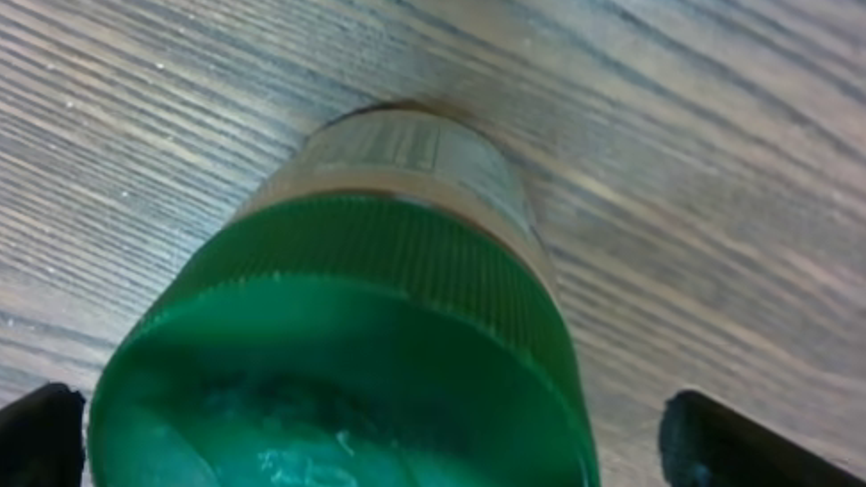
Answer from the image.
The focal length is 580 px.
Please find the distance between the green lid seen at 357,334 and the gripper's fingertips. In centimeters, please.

3.9 cm.

